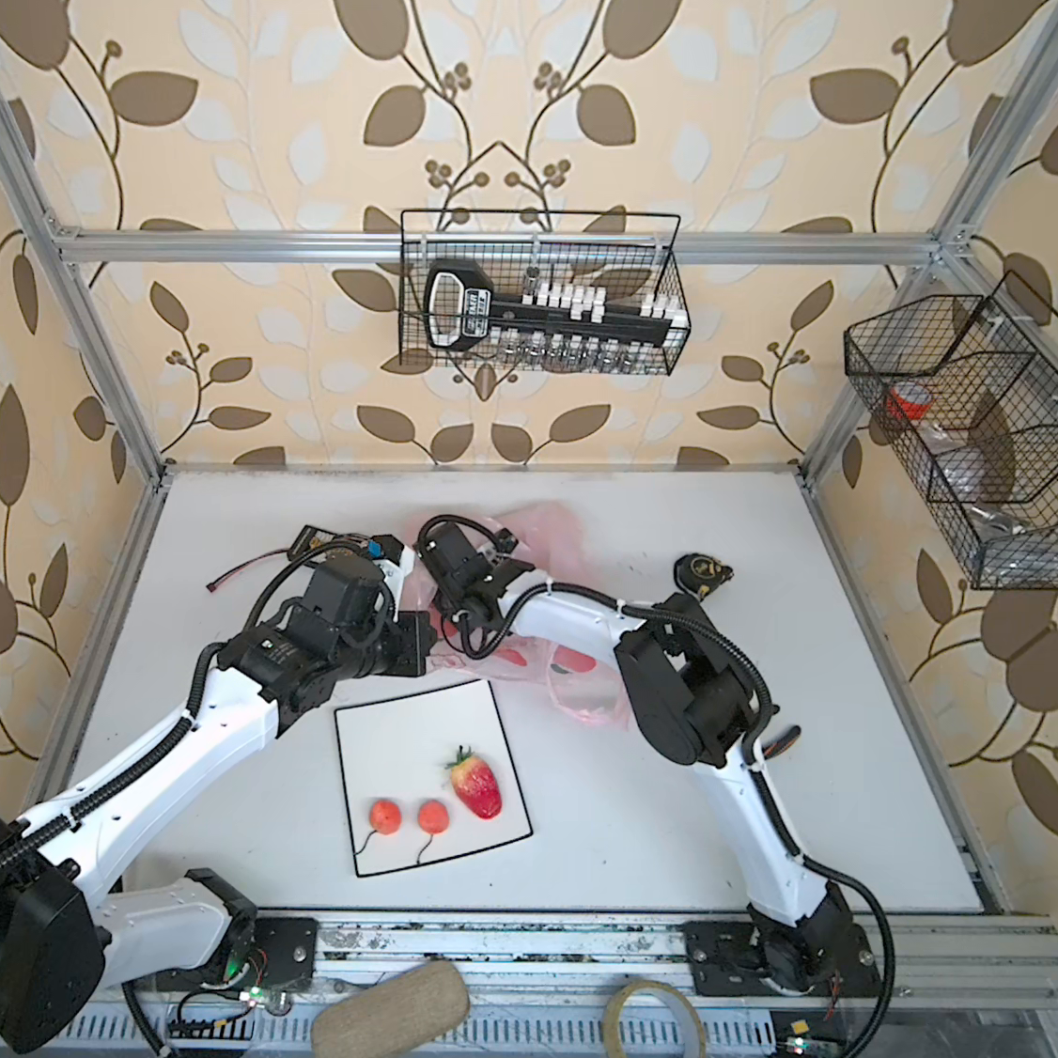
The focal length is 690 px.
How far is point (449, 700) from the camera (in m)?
0.94
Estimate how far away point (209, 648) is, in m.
0.56
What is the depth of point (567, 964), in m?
0.76
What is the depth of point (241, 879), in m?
0.84
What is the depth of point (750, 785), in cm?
61.5
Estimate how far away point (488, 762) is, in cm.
87.6
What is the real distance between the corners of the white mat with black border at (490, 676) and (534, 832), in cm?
20.4
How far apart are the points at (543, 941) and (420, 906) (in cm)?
14.2
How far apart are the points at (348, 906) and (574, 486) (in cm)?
75.0
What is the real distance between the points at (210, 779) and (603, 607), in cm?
37.3
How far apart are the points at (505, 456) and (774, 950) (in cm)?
83.4
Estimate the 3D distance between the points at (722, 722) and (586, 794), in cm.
32.0
